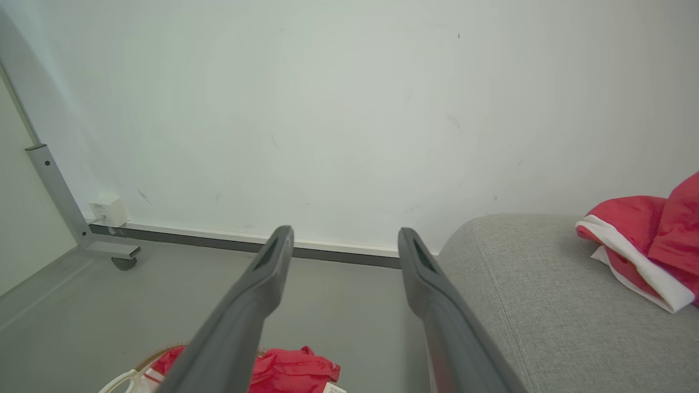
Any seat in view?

yes

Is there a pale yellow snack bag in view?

no

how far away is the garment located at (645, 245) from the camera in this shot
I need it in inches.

10.3 in

